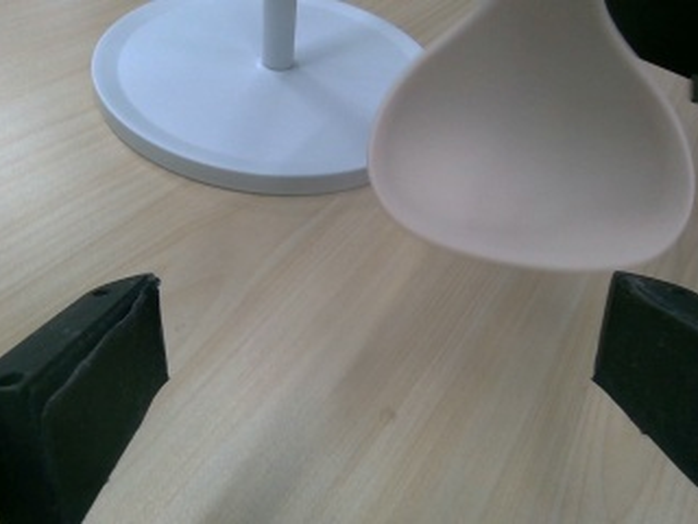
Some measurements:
> Estimate depth: point 22,302. Round it.
7 in
> I want to know how far point 515,376 is from point 611,487. Round it.
2 in
> Would point 642,413 be farther from the viewpoint than point 515,376?
no
> is point 138,372 more distant from the lens than point 147,470
no
> Does point 611,487 fall at a range of less than 3 in from the camera?
no
> What is the distance between the camera and point 136,332? Round it.
3 in
